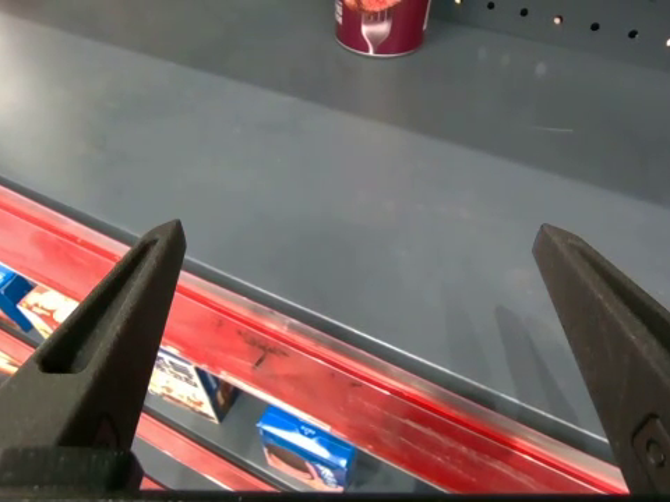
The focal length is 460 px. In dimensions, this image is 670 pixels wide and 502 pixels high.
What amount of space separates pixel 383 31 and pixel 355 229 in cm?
30.4

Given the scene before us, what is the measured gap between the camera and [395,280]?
32.5 cm

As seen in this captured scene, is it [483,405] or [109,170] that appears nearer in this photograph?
[483,405]

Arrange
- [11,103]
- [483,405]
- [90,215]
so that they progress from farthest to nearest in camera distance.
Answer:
[11,103]
[90,215]
[483,405]

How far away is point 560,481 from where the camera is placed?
0.255 meters

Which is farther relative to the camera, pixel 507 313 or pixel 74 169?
pixel 74 169

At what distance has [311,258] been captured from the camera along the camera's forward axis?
33.8 centimetres

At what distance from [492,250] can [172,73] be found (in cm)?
40.2

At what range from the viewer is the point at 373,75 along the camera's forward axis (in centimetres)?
51.8

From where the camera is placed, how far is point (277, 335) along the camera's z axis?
303 millimetres

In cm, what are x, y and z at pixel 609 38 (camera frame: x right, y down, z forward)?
(34.8, -27.1, 57.8)

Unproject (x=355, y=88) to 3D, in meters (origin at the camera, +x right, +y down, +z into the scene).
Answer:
(0.022, -0.178, 0.499)

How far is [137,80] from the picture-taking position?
504 mm

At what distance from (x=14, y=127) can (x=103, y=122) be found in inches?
3.39

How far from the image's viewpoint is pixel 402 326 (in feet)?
0.984

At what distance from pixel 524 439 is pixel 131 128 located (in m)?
0.422

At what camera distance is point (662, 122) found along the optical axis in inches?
18.40

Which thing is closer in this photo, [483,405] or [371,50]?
[483,405]

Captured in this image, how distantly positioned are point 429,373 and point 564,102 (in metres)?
0.367

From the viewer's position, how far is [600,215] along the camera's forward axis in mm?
374

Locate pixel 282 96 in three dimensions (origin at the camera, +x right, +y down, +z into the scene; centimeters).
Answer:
(-5.6, -16.4, 48.5)

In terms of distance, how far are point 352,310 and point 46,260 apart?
277 millimetres

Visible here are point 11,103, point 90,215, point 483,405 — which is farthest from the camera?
point 11,103
